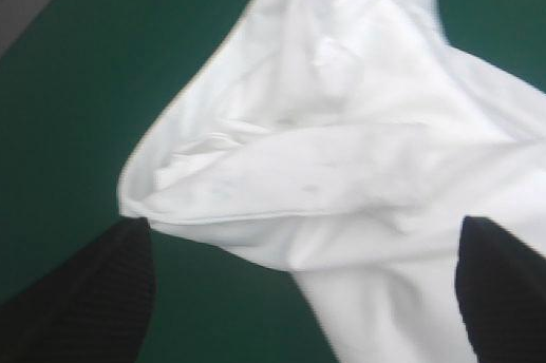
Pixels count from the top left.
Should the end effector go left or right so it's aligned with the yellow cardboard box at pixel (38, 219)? No yellow cardboard box in view.
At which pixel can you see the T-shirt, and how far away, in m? (360, 173), 0.282 m
